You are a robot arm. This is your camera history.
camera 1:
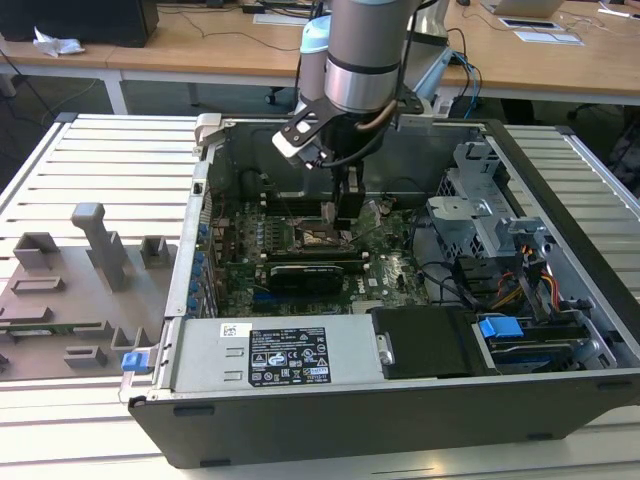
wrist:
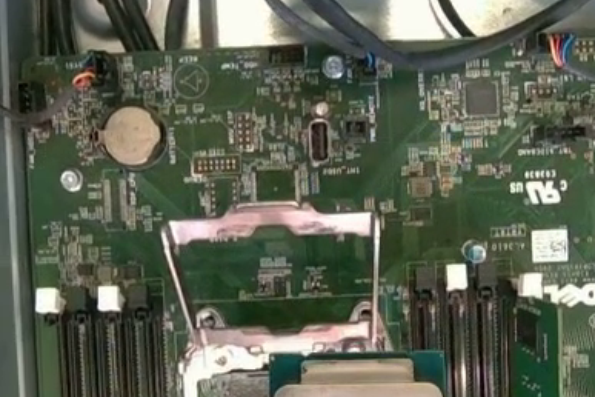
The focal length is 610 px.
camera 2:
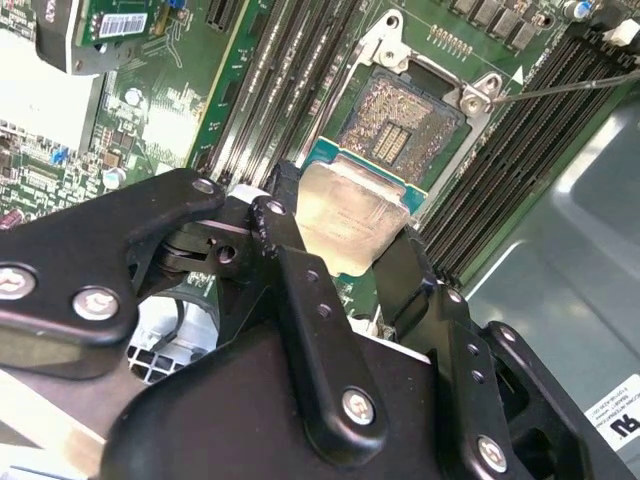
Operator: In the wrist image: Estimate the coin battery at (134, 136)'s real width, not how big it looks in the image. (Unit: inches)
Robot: 0.8
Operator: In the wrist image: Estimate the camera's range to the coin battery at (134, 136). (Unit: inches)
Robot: 8.3
